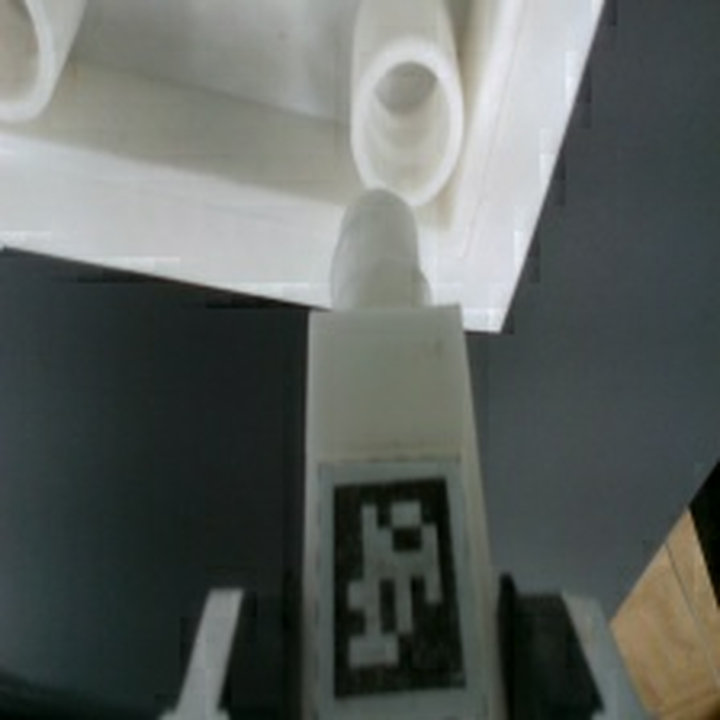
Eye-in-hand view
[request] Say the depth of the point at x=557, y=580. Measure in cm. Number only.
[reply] 32.9
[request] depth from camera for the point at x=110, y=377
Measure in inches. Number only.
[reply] 9.3
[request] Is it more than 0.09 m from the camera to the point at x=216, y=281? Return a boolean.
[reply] true
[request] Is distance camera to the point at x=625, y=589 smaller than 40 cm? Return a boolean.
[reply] true
